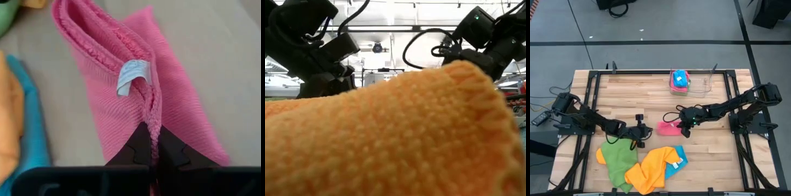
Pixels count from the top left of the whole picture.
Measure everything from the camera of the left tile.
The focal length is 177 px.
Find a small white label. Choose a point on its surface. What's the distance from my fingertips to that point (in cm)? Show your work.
Where the fingertips would meet: at (153, 128), depth ≈ 10.9 cm
Small white label: at (131, 75), depth ≈ 10.1 cm
Forward = object depth - fingertip depth = 10.1 - 10.9 = -0.8 cm
Right of the fingertips ≈ -1.3 cm
Down from the fingertips ≈ -3.2 cm
Distance = √(forward² + right² + down²) = √((-0.8)² + (-1.3)² + (-3.2)²) = 3.5 cm
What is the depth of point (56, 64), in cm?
20.9
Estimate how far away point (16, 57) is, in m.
0.240
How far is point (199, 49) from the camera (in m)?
0.151
